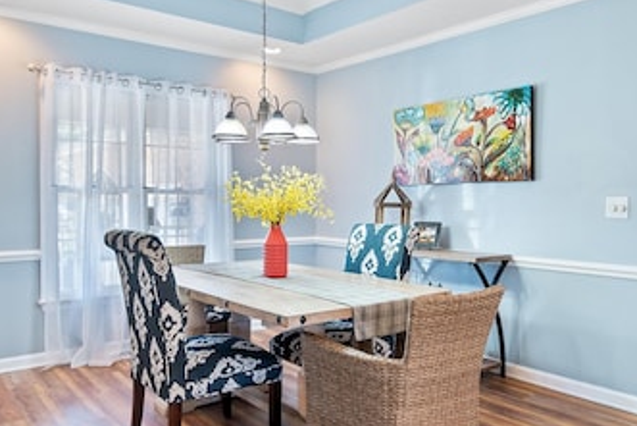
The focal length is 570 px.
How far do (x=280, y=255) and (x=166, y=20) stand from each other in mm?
2098

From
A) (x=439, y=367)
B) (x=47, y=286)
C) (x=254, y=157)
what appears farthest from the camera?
(x=254, y=157)

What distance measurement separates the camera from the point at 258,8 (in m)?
4.50

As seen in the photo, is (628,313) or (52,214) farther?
(52,214)

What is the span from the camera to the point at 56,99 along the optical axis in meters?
4.03

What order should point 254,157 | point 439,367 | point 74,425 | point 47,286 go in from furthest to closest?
point 254,157, point 47,286, point 74,425, point 439,367

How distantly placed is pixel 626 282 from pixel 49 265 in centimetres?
371

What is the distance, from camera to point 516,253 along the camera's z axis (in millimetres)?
3823

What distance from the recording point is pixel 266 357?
2.62 meters

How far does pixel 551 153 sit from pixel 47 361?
369cm

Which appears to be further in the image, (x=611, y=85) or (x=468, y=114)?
(x=468, y=114)

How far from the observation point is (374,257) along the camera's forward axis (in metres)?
3.53

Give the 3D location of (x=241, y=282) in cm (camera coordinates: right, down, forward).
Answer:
(-39, 36, 295)

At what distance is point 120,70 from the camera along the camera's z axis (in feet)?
14.3

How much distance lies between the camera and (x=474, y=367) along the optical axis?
83.2 inches

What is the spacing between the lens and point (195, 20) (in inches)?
165

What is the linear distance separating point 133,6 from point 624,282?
11.7ft

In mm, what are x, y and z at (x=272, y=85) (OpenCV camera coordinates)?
(-411, -1147, 5235)

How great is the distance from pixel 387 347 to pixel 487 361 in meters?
1.46

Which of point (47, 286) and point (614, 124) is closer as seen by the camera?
point (614, 124)

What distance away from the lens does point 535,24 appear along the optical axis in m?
3.70

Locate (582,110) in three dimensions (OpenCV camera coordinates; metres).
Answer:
(1.61, -0.62, 3.46)

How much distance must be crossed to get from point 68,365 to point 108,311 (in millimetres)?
449
